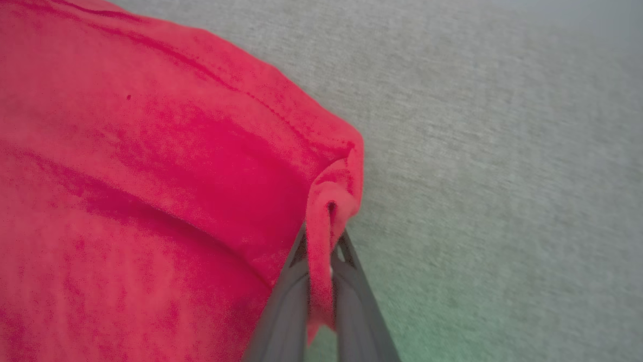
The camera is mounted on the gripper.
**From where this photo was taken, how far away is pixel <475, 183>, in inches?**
Approximately 4.4 in.

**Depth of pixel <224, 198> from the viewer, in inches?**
About 4.2 in from the camera.

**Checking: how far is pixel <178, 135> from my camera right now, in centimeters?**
I'd say 11.2 cm.

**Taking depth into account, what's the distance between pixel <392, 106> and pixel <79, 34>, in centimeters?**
Roughly 15.6 cm in a straight line.

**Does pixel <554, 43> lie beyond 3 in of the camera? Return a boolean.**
true

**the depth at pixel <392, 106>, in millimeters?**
Roughly 117 mm from the viewpoint.

